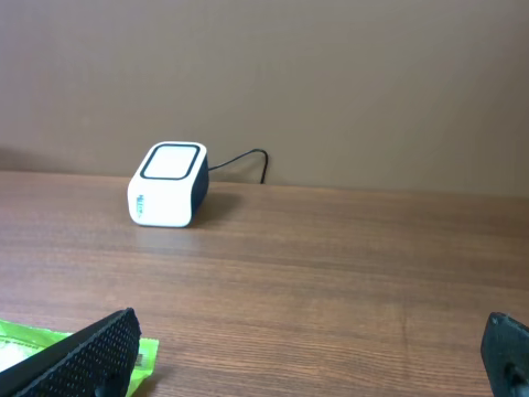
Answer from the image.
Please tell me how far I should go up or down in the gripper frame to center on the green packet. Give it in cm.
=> down: 14.9
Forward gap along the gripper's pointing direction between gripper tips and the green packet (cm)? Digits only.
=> 13.5
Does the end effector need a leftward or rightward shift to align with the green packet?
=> left
